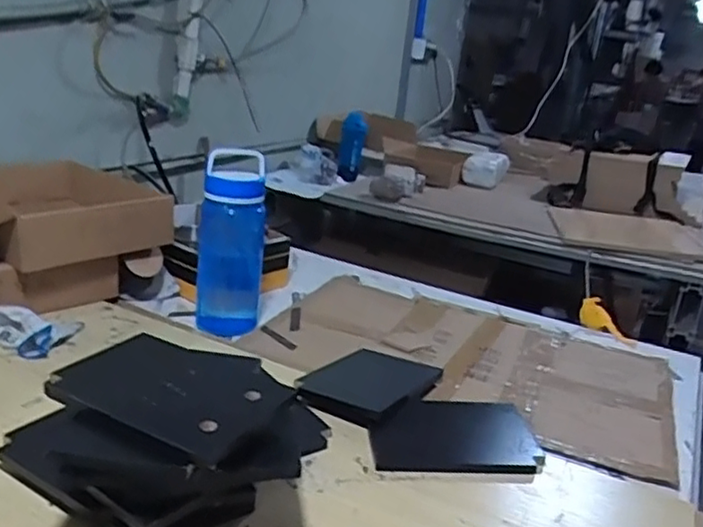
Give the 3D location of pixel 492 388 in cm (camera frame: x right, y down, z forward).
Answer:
(20.5, 18.2, 93.9)

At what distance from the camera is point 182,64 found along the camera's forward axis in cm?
159.7

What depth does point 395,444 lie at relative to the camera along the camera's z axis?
741 millimetres

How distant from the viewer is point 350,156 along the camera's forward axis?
2.06 m

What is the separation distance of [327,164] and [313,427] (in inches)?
51.58

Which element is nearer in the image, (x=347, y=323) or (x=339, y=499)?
(x=339, y=499)

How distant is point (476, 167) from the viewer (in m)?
1.98

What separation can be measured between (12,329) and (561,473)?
2.405ft

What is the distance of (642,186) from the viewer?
186.0 cm

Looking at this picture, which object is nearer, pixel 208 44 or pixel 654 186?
pixel 208 44

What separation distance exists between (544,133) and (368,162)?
0.88 meters

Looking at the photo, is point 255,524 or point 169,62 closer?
point 255,524

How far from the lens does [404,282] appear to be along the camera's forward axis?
4.246ft

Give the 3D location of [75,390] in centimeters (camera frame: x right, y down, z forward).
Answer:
(-25.0, 11.5, 58.6)

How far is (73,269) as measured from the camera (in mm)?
1007

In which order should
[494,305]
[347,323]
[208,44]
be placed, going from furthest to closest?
1. [208,44]
2. [494,305]
3. [347,323]

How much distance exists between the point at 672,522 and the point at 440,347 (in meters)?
0.44

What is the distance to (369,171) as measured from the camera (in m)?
2.21

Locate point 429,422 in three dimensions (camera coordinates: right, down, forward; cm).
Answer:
(9.5, 19.5, 79.0)

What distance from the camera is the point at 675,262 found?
1.55 m

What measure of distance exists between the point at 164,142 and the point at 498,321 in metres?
0.94

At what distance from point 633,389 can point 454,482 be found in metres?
0.42

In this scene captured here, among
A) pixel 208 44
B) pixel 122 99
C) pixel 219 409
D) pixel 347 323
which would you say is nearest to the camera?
pixel 219 409
